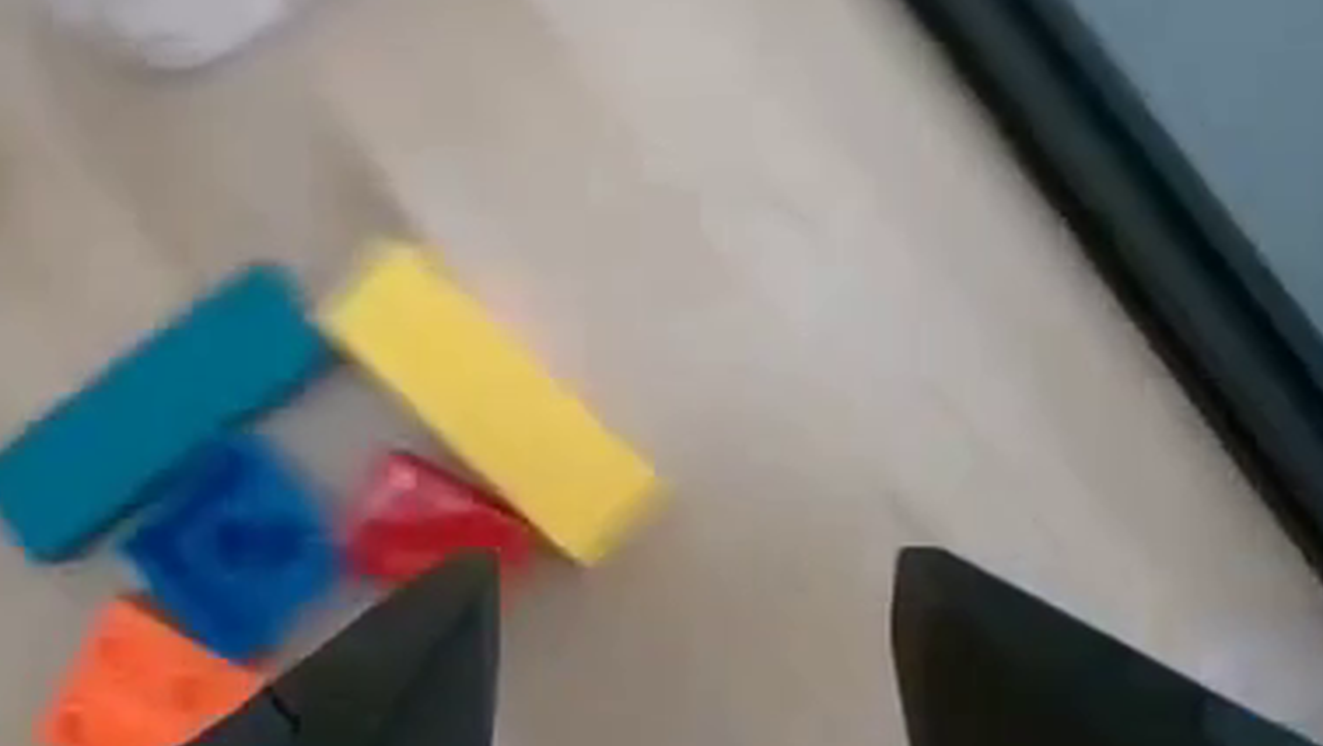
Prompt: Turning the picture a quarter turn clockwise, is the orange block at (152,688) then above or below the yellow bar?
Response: above

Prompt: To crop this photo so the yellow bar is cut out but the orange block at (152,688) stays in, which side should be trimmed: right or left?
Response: right

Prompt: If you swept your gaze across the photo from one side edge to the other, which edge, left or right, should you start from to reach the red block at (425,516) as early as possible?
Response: left

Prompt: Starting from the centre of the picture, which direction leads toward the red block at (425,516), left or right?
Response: left

